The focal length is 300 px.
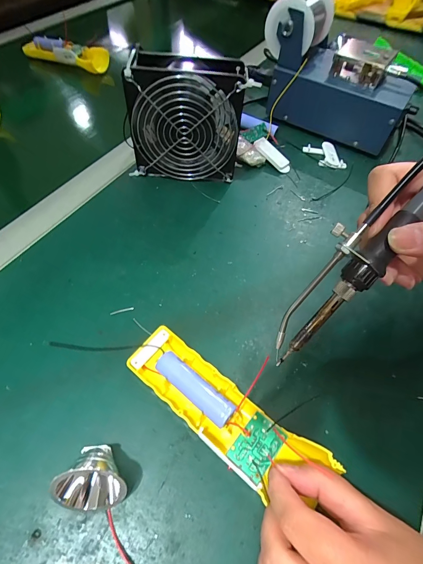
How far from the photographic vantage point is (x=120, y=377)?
249mm

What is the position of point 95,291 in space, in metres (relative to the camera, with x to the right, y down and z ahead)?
(-0.111, 0.009, 0.289)

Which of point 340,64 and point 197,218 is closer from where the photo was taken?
point 197,218

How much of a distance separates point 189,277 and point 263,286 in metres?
0.076

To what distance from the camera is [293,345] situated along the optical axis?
7.82 inches

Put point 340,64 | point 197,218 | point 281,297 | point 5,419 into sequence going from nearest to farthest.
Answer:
point 5,419 → point 281,297 → point 197,218 → point 340,64

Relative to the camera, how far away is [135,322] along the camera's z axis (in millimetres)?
274

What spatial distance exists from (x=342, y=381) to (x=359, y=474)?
6.6 cm

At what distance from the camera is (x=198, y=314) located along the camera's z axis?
28.2cm

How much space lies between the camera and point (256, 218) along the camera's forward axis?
0.353 m

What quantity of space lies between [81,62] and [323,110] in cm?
40.7

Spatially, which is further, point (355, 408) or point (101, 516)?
point (355, 408)

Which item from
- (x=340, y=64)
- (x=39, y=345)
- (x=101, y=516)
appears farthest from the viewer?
(x=340, y=64)

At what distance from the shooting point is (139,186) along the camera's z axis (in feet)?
1.224

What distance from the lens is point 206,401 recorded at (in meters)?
0.214

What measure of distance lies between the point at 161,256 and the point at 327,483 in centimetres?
23.4

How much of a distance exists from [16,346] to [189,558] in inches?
7.95

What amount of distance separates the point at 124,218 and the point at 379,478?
0.333 metres

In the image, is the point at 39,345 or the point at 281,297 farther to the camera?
the point at 281,297

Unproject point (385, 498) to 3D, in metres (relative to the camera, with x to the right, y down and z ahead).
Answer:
(0.122, 0.152, 0.212)

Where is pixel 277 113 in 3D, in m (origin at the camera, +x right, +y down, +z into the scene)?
(0.098, -0.249, 0.445)

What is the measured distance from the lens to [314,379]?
25.5 centimetres

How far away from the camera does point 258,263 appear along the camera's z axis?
319mm
